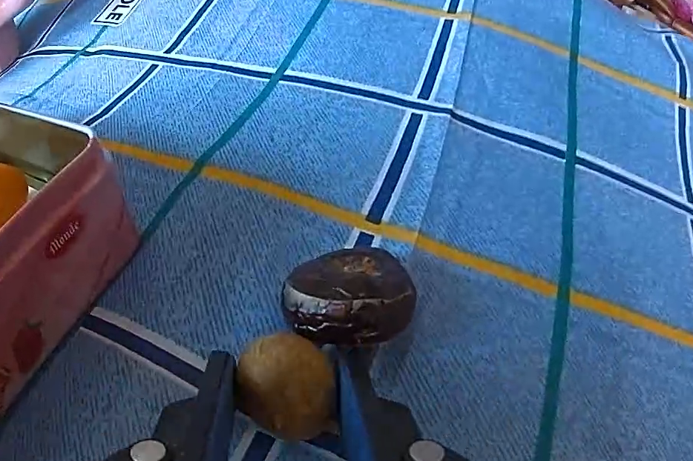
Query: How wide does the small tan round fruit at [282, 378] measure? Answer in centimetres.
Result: 2.4 centimetres
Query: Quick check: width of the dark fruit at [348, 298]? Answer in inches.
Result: 1.5 inches
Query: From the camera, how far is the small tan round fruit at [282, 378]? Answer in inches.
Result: 4.2 inches
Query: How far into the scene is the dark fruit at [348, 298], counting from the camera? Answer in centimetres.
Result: 11.9 centimetres
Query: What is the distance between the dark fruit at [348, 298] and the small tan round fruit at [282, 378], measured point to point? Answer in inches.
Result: 1.1 inches
